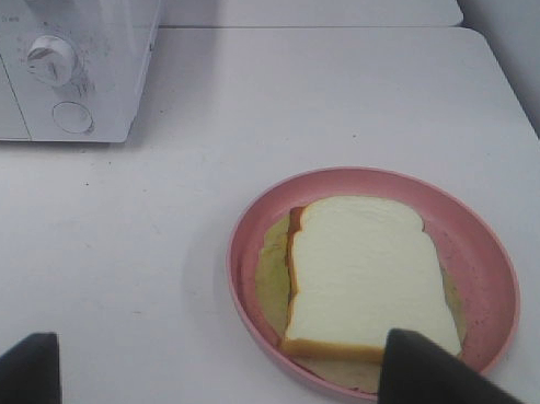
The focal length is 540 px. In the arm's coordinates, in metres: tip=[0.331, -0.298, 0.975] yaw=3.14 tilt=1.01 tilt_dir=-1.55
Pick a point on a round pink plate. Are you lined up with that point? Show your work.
Round pink plate: pixel (248, 261)
Going straight down, the gripper lands: below the picture
Gap right in the picture ≈ 0.021 m
Gap up in the picture ≈ 0.187 m
Picture right, in the arm's axes = (cos(yaw), sin(yaw)) = (cos(3.14), sin(3.14)) = (-1.000, 0.002)
Picture up, in the arm's axes = (-sin(yaw), cos(yaw)) = (-0.002, -1.000)
Move = gap right · picture right + gap up · picture up = 0.021 · (-1.000, 0.002) + 0.187 · (-0.002, -1.000) = (-0.021, -0.187) m
Target = tip + move = (0.331, -0.298) + (-0.021, -0.187) = (0.310, -0.485) m
Distance to move = √((-0.021)² + (-0.187)²) = 0.188 m
Lined up (within 0.02 m)? 0.188 ≥ 0.02, so no
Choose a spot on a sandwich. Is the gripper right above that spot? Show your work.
Sandwich: pixel (362, 274)
Going straight down, the gripper lands: below the picture
Gap right in the picture ≈ 0.095 m
Gap up in the picture ≈ 0.151 m
Picture right, in the arm's axes = (cos(yaw), sin(yaw)) = (cos(3.14), sin(3.14)) = (-1.000, 0.002)
Picture up, in the arm's axes = (-sin(yaw), cos(yaw)) = (-0.002, -1.000)
Move = gap right · picture right + gap up · picture up = 0.095 · (-1.000, 0.002) + 0.151 · (-0.002, -1.000) = (-0.095, -0.151) m
Target = tip + move = (0.331, -0.298) + (-0.095, -0.151) = (0.236, -0.449) m
Distance to move = √((-0.095)² + (-0.151)²) = 0.178 m
Lined up (within 0.02 m)? 0.178 ≥ 0.02, so no
